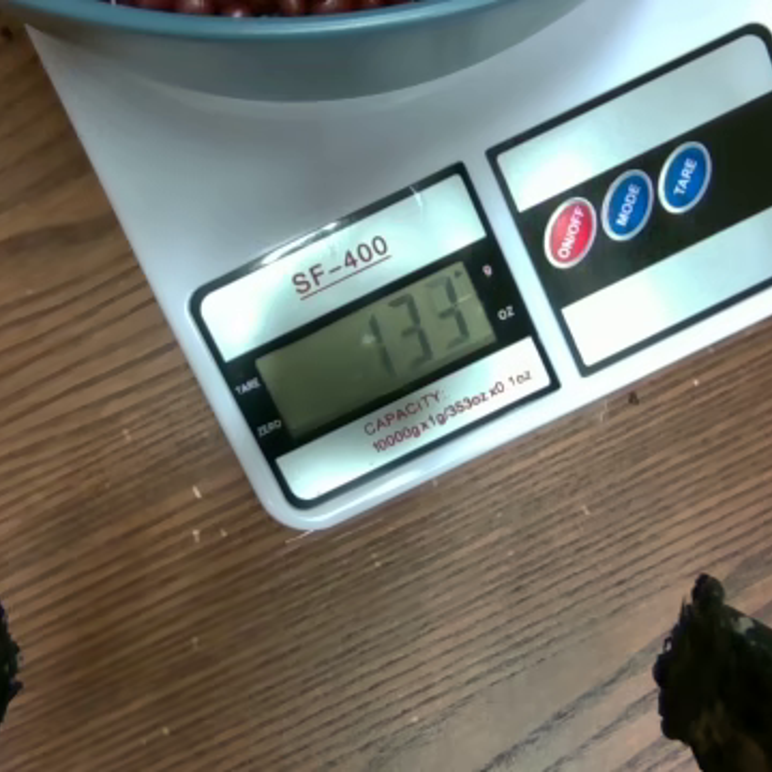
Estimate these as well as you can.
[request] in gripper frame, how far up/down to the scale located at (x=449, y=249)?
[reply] Up: 3.1 centimeters.
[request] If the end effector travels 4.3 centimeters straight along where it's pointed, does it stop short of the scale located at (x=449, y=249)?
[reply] yes
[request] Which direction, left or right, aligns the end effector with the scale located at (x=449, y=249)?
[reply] Right.
